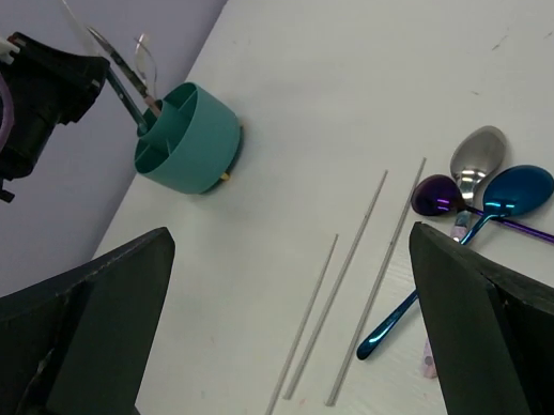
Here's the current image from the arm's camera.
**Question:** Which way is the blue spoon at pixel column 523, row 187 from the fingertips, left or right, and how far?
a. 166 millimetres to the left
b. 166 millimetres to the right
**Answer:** b. 166 millimetres to the right

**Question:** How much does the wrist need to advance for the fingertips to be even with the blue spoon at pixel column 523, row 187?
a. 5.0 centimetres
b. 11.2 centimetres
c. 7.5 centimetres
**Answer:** b. 11.2 centimetres

